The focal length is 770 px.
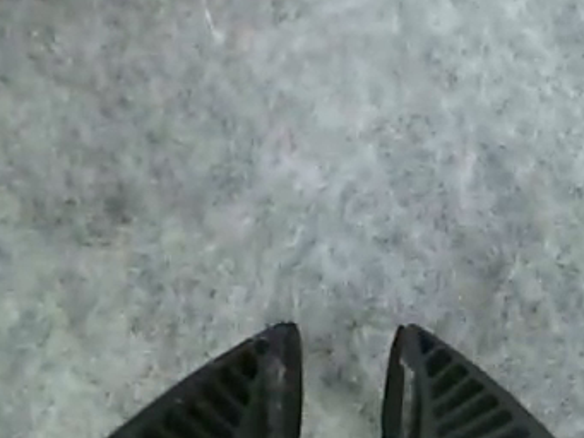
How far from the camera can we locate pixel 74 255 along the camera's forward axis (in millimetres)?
144

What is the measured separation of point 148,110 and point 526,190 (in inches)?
3.16

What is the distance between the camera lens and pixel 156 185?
0.148m

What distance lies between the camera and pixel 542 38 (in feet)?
0.553

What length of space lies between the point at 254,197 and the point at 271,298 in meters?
0.020

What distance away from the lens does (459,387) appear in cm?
11.3

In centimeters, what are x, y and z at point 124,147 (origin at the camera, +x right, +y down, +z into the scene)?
(-3.1, -1.3, 14.7)

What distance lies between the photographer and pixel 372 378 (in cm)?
15.2

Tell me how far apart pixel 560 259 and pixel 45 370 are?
0.347 feet

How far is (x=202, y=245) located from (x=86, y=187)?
2.3cm

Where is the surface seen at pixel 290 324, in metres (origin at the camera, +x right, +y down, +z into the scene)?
(0.000, 0.019, 0.138)

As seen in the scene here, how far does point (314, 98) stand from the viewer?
0.511ft

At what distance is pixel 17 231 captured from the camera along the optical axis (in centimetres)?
14.2

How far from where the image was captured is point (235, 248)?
0.490 ft

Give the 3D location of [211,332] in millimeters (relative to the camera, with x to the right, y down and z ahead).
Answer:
(-15, 21, 147)

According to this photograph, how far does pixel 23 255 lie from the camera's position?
14.2 cm

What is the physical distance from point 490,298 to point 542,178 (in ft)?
0.096

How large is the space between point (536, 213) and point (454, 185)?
20mm
